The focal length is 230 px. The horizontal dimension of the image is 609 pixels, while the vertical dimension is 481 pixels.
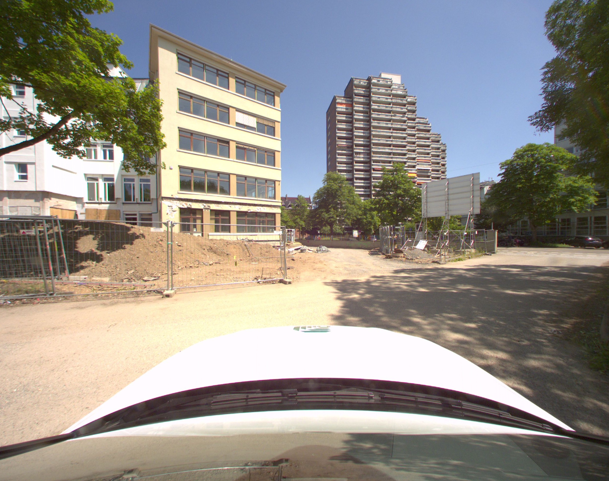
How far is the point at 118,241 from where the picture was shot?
1039 cm

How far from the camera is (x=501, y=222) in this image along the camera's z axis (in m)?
37.2

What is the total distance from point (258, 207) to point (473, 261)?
22.2m

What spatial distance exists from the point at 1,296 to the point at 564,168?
1601 cm

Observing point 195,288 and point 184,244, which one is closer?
point 195,288

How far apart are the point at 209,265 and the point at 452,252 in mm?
18242

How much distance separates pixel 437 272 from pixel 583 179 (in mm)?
5350

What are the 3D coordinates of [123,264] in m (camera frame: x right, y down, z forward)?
(-7.70, 1.04, 9.45)

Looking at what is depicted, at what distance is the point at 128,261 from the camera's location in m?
9.66

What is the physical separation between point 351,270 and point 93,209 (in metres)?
31.0

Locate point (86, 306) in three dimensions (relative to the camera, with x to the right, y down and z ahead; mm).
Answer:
(-5169, 1535, 5294)

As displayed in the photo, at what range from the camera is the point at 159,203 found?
72.6 feet

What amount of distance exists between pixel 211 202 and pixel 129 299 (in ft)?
68.3

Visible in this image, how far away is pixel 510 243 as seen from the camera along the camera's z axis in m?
31.1

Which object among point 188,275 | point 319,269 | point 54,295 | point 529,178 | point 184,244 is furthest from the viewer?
point 529,178

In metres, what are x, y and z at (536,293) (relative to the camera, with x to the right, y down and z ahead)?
(6.00, 1.42, 6.01)

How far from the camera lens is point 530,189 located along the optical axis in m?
29.8

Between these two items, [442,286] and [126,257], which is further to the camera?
[126,257]

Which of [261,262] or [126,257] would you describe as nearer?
[126,257]

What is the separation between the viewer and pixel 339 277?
930cm

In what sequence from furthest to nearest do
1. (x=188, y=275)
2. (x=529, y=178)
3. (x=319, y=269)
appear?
(x=529, y=178) > (x=319, y=269) > (x=188, y=275)

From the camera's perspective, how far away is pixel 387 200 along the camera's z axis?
1136 inches

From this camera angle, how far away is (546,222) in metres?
33.2
